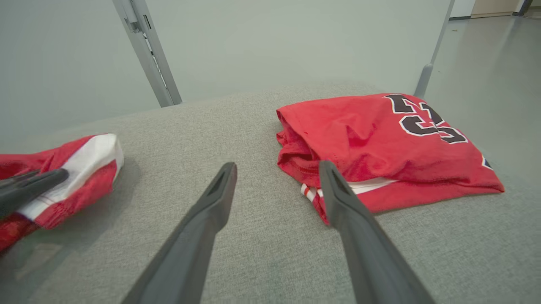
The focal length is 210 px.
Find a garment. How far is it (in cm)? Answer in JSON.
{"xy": [410, 164], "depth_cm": 18.2}
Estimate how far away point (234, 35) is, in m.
0.615
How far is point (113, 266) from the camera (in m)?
0.162
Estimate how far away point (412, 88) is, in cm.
86.1
